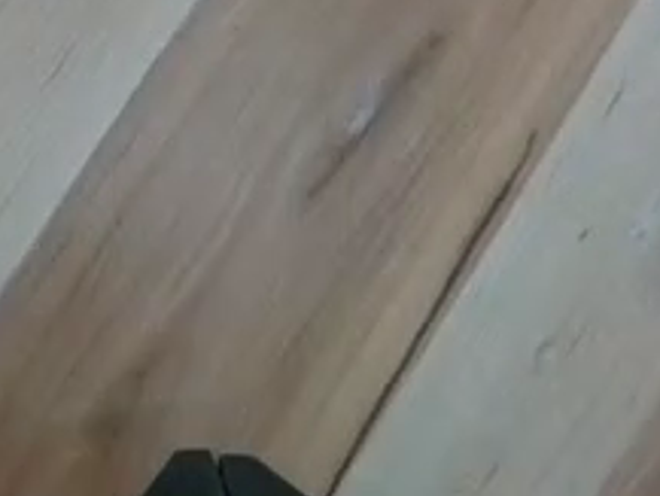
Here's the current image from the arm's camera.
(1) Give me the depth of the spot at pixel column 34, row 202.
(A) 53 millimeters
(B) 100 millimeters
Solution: B
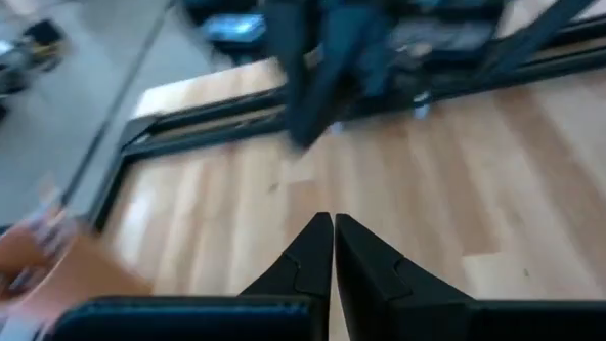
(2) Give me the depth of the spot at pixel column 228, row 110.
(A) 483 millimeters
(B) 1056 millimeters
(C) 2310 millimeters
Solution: A
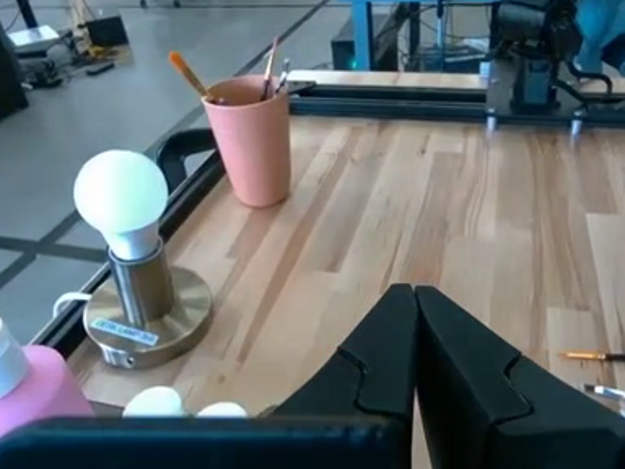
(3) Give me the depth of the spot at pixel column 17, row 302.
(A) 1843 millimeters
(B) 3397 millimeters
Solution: A
